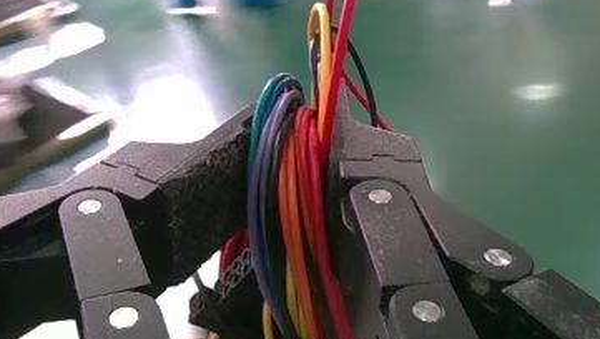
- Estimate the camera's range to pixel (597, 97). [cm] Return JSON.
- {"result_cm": 223.0}
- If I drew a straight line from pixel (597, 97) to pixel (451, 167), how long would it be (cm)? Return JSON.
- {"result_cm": 51.1}
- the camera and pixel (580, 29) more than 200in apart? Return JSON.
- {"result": false}
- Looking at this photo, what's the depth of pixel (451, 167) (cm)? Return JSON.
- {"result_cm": 214.8}
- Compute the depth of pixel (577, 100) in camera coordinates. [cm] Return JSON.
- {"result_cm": 224.5}
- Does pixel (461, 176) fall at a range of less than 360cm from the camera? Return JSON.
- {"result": true}
